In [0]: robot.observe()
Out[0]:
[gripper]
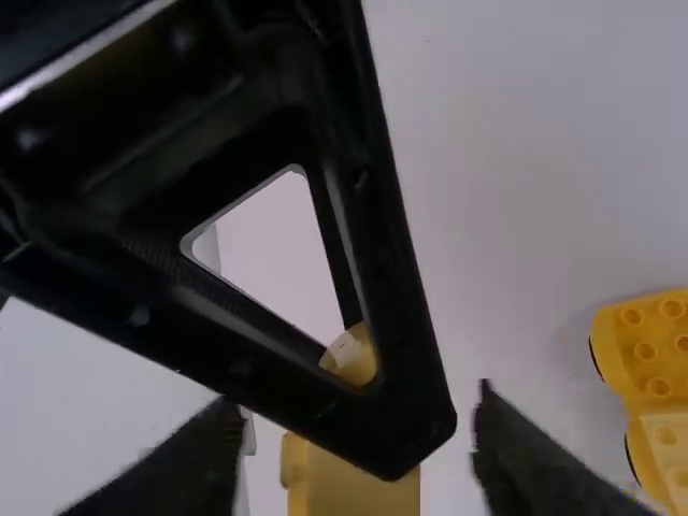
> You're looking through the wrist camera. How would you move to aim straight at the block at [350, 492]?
0.0 inches to the left, 0.4 inches down
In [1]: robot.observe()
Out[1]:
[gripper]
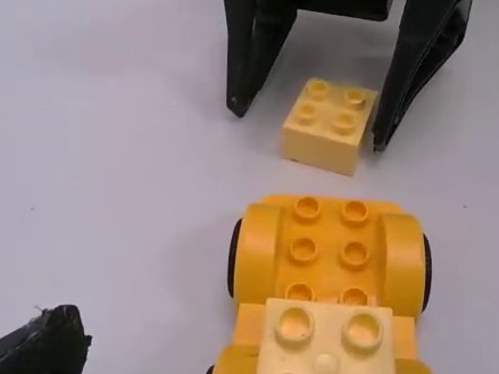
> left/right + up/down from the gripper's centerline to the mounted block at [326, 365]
0.2 inches to the right, 0.4 inches down
